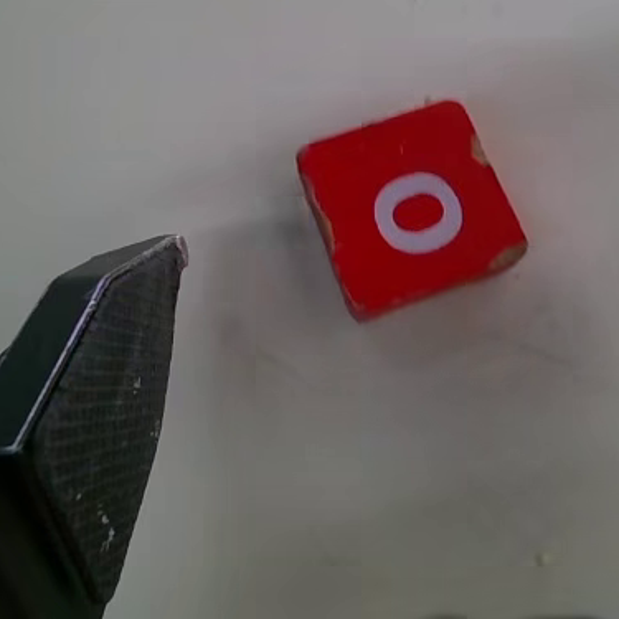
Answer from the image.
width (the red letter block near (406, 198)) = 1in
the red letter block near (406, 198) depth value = 4in
